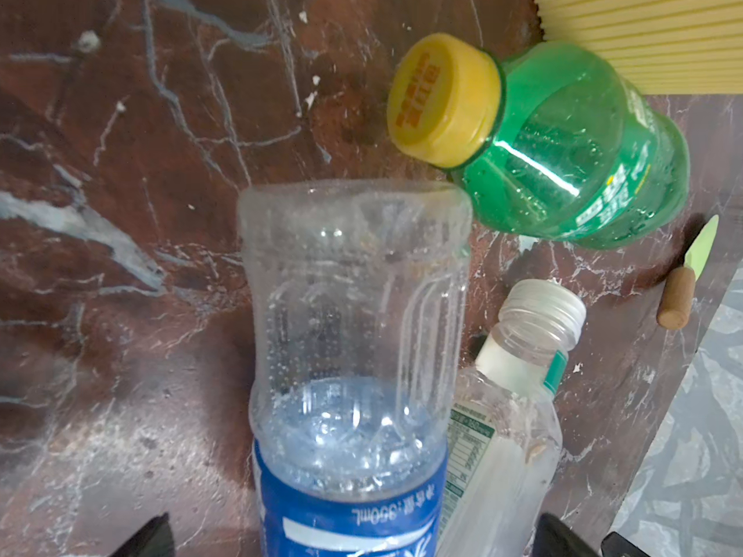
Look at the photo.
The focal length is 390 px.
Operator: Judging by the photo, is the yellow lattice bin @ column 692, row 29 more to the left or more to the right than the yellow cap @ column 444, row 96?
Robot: right
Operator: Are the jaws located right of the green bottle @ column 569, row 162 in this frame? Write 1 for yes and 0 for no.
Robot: 0
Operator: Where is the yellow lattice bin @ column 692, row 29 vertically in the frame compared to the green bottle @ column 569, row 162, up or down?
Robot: up
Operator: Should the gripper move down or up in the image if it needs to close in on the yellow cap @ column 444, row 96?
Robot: up
